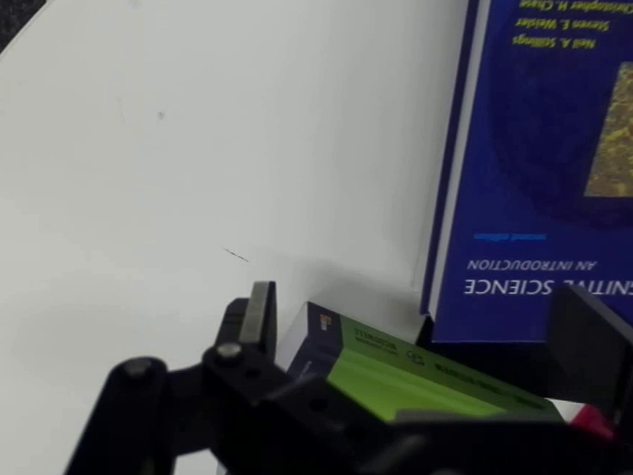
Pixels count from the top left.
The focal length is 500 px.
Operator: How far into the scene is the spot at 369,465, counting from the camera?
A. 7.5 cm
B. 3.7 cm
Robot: A
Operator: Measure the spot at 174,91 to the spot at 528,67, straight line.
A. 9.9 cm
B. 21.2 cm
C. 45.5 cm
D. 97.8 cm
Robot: B
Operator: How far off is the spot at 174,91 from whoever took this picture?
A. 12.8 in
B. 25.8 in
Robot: A
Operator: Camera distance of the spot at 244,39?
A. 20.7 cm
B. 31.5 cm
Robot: B
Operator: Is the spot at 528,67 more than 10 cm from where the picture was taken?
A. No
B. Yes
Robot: B
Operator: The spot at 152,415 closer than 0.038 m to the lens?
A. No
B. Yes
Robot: A
